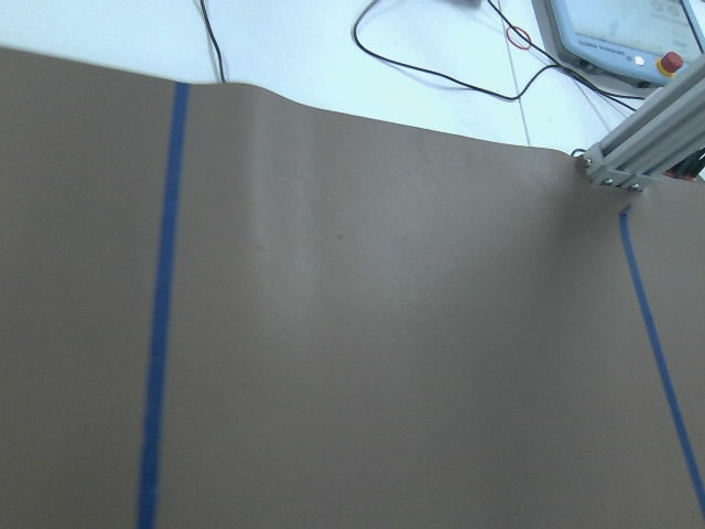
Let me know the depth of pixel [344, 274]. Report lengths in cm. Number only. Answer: 37.1
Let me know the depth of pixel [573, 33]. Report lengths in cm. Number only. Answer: 72.3
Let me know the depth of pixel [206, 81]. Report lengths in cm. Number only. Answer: 53.2
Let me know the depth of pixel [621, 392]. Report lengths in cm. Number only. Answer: 40.3
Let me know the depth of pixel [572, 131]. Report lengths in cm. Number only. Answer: 68.1
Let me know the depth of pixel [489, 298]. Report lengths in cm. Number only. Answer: 40.2
